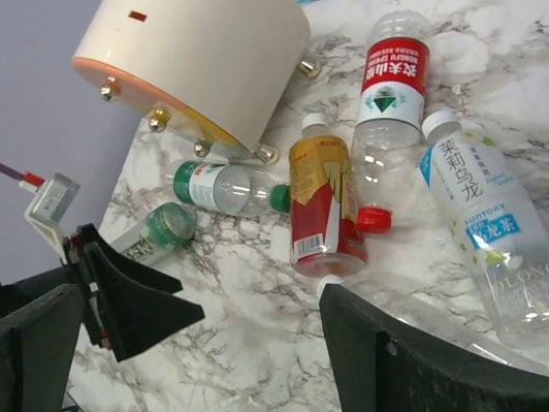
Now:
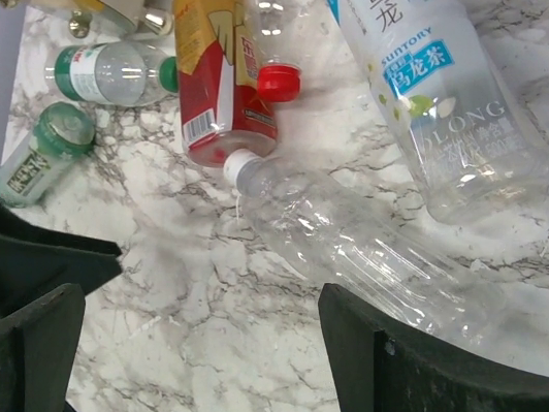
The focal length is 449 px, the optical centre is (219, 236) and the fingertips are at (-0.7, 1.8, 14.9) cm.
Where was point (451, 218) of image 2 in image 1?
[516, 344]
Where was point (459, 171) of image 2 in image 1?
[525, 310]
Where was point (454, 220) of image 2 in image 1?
[518, 346]
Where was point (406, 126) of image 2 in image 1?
[482, 270]
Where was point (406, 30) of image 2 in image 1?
[485, 203]
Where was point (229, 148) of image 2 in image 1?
[329, 264]
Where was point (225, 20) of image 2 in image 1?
[335, 168]
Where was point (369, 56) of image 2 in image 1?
[455, 215]
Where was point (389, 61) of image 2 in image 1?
[471, 222]
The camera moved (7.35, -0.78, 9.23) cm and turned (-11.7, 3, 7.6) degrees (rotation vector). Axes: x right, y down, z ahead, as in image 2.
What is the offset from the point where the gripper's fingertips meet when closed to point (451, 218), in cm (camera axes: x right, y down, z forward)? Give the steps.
Match in image 1: (516, 344)
Lens distortion: small, but the parallax is too slight for a reliable depth
Depth by eye ≈ 24.3 cm
Right of the camera = (x − centre x) × depth ÷ focal length = (451 − 219) × 24.3 ÷ 449 = 12.6 cm
Down from the camera = (y − centre y) × depth ÷ focal length = (218 − 236) × 24.3 ÷ 449 = -1.0 cm
Offset = (right, down, depth) − fingertips = (12.6, -1.0, 24.3) − (-0.7, 1.8, 14.9) = (13.3, -2.8, 9.4) cm
Between the fingers? no
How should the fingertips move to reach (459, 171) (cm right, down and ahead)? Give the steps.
Match in image 1: (525, 310)
Lens distortion: small, but the parallax is too slight for a reliable depth
Depth by eye ≈ 21.7 cm
Right of the camera = (x − centre x) × depth ÷ focal length = (459 − 219) × 21.7 ÷ 449 = 11.6 cm
Down from the camera = (y − centre y) × depth ÷ focal length = (171 − 236) × 21.7 ÷ 449 = -3.1 cm
Offset = (right, down, depth) − fingertips = (11.6, -3.1, 21.7) − (-0.7, 1.8, 14.9) = (12.3, -4.9, 6.8) cm
Between the fingers? no
